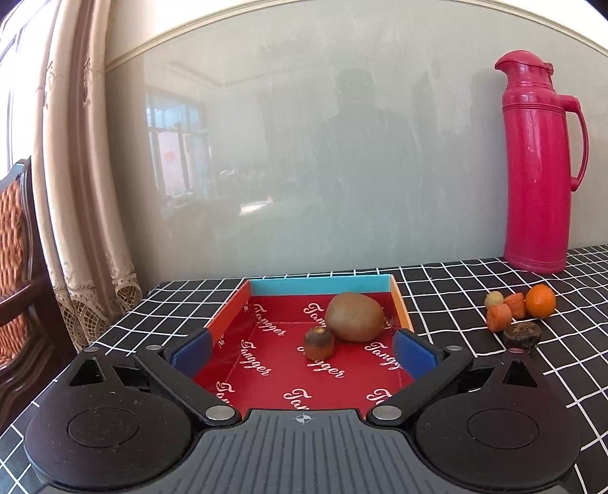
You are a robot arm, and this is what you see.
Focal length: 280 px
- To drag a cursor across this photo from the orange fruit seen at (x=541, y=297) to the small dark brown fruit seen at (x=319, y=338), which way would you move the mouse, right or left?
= left
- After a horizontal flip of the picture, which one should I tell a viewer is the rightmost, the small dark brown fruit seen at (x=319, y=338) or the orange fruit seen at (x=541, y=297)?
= the small dark brown fruit
